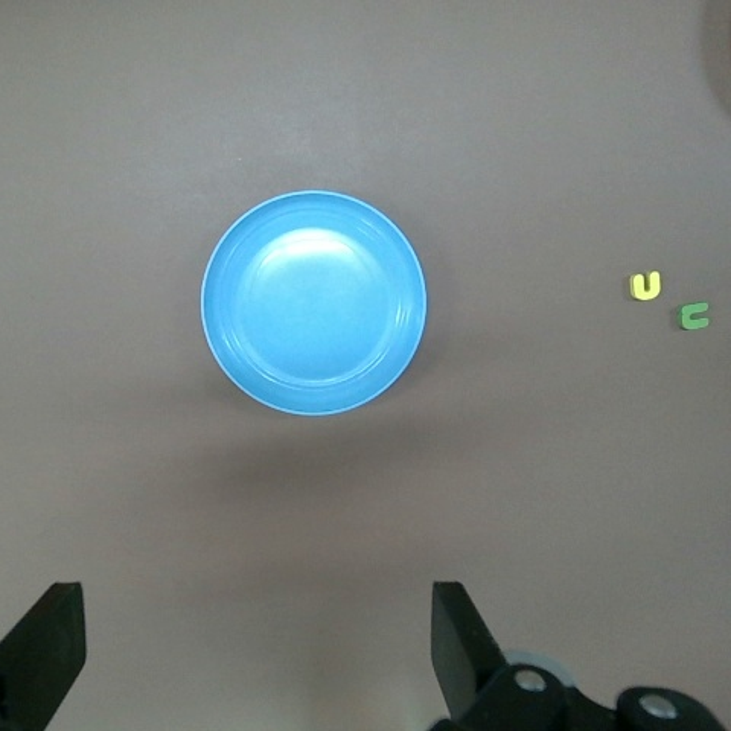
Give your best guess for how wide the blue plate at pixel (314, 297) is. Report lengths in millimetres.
197 mm
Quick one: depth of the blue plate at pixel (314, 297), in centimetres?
53.4 cm
